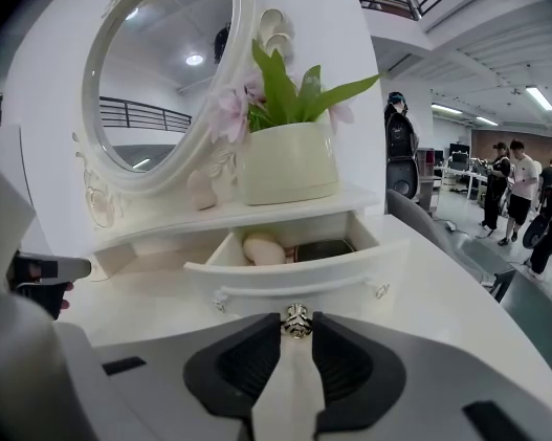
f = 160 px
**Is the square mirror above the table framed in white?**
The mirror's frame is white, but the mirror is oval, not square.

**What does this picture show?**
A black-fingered gripper is at the knob of an open drawer on a white dressing table with an oval mirror and a potted plant, while people stand in a large workspace behind it.

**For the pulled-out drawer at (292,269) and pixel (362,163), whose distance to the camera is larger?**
Pixel (362,163)

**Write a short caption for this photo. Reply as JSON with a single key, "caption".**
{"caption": "A gripper at the knob of an open drawer on a white dressing table"}

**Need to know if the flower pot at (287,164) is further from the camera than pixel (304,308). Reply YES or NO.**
YES

